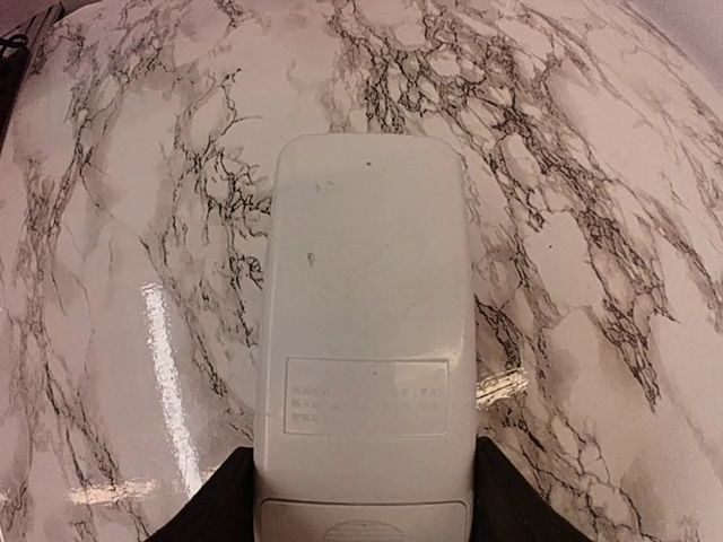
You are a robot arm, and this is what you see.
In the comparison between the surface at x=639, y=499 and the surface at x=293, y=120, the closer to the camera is the surface at x=639, y=499.
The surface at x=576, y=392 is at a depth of 163 millimetres.
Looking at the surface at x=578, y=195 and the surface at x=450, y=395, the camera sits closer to the surface at x=450, y=395.
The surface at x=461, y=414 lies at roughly 84 millimetres from the camera.
